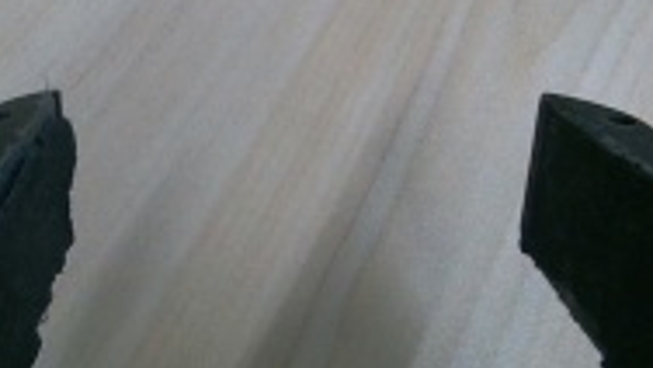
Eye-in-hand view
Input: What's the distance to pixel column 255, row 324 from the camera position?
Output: 0.126m
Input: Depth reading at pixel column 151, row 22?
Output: 0.136m
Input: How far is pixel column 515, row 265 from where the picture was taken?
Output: 0.138m
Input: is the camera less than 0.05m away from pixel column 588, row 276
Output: no
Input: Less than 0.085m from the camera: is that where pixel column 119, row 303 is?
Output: no
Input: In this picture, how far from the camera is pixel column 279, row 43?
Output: 0.141m
